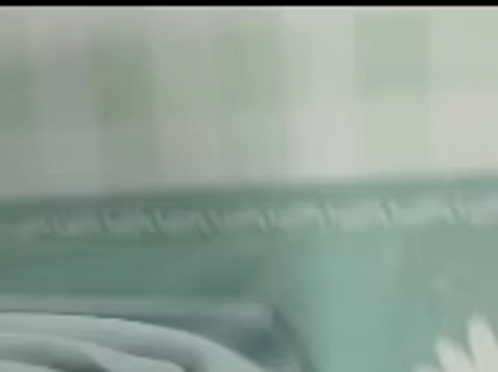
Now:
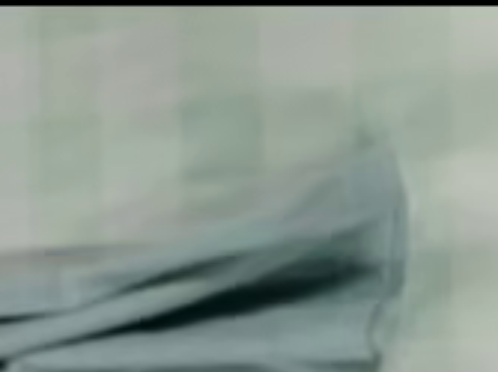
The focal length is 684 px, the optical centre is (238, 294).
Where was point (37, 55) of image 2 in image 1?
out of view
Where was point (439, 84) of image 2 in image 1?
out of view
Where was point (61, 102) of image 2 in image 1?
out of view
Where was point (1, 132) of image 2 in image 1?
out of view
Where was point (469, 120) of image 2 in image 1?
out of view
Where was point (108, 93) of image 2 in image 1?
out of view
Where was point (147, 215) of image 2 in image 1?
out of view
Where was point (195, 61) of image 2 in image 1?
out of view
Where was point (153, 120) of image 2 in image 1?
out of view
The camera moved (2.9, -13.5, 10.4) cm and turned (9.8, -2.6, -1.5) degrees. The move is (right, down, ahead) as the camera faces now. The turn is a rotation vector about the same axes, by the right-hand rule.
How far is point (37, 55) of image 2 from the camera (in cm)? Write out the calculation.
Same point in image 1: out of view, so can't triangulate
Estimated depth ≈ 33.2 cm
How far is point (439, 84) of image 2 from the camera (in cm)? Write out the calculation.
Same point in image 1: out of view, so can't triangulate
Estimated depth ≈ 27.8 cm
